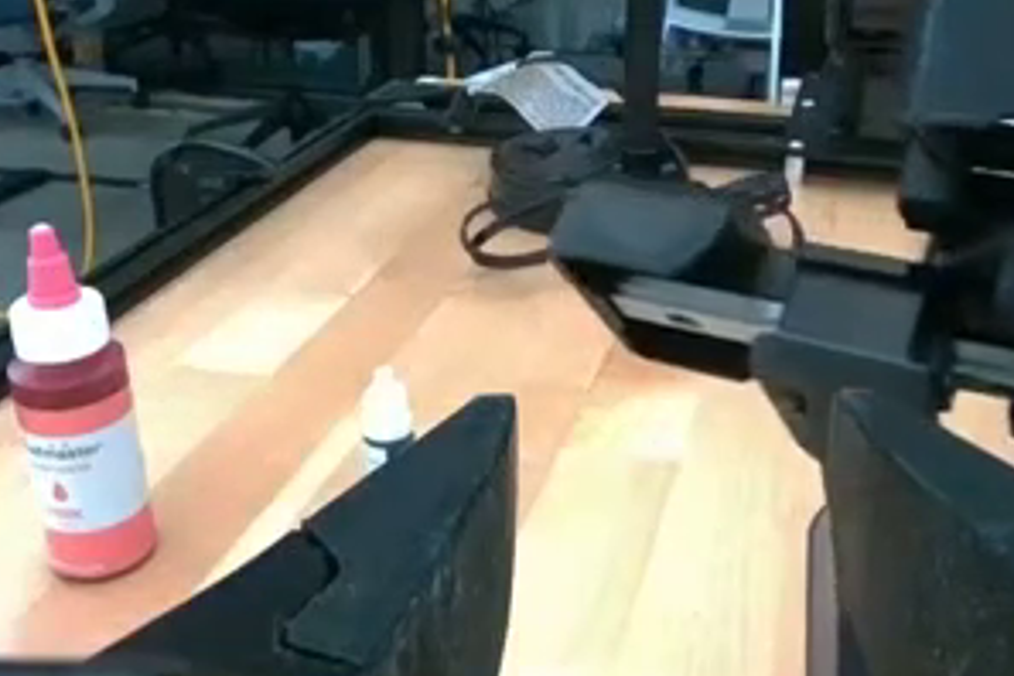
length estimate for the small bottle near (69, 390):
11.8 cm.
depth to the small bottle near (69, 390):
34.0 cm.
